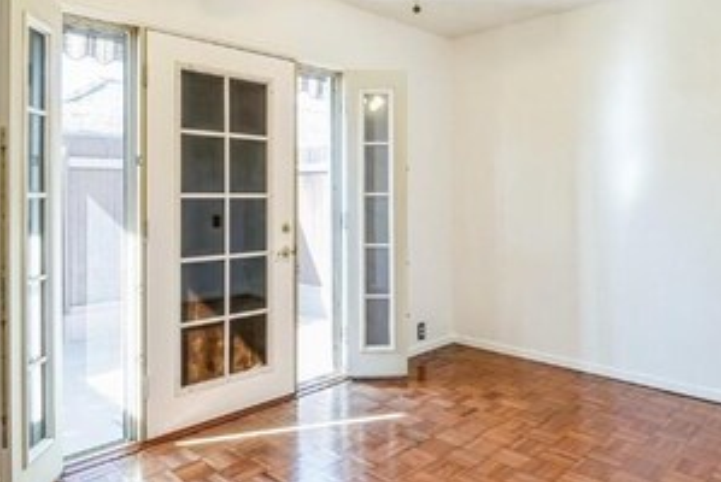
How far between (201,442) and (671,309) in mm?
2854

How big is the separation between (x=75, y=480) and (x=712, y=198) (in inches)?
143

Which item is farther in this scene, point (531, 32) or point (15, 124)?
point (531, 32)

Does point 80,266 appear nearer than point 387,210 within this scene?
No

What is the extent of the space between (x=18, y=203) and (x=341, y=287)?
2213 millimetres

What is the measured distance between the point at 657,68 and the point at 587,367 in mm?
2017

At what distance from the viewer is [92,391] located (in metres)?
3.44

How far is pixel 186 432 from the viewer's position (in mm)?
2963

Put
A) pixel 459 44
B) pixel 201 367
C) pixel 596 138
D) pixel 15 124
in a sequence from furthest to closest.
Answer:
pixel 459 44, pixel 596 138, pixel 201 367, pixel 15 124

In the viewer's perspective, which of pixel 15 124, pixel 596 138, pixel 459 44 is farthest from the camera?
pixel 459 44

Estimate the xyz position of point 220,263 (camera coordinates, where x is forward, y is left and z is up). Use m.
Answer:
(3.11, 0.78, -0.11)

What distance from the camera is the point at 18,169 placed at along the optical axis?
6.76 ft

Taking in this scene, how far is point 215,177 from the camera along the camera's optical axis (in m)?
3.05

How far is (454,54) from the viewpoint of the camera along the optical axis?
4461 millimetres

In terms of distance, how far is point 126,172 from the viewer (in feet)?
9.20

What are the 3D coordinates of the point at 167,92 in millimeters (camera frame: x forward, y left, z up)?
(2791, 986, 769)

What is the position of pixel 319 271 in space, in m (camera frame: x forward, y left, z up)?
(5.36, 0.39, -0.26)

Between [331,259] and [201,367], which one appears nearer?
[201,367]

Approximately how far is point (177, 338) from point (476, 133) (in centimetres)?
272

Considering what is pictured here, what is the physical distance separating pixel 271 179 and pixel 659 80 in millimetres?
2477

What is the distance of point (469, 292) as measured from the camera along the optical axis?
177 inches

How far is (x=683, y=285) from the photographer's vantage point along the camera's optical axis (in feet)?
11.2

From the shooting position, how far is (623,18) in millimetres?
3514
